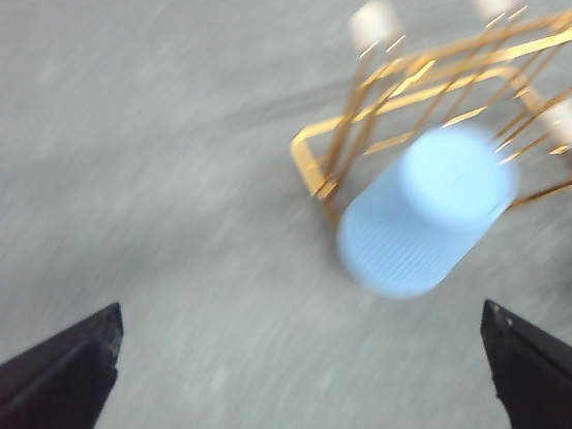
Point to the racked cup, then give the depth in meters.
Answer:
[424,209], 0.235 meters

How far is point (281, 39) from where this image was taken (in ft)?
1.452

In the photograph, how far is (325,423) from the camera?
1.096 feet

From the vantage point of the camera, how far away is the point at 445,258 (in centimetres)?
27.4

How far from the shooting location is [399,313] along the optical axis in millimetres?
363

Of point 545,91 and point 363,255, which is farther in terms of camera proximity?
point 545,91

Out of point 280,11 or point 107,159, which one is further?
point 280,11

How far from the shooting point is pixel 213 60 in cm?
42.9

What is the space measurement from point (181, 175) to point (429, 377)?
9.82 inches

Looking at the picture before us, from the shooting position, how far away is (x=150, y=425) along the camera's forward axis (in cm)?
32.6

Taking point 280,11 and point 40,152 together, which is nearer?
point 40,152

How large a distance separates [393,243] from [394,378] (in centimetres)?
12.6

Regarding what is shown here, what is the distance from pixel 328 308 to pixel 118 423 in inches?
6.45

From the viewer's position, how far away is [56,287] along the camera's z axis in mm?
352

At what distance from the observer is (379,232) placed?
0.283 meters

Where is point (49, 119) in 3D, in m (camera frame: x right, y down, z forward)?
(-0.196, -0.079, 0.397)

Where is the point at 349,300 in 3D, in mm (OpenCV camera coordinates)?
(49, 67, 364)

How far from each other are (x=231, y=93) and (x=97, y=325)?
1.099 ft

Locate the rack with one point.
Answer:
(445, 71)
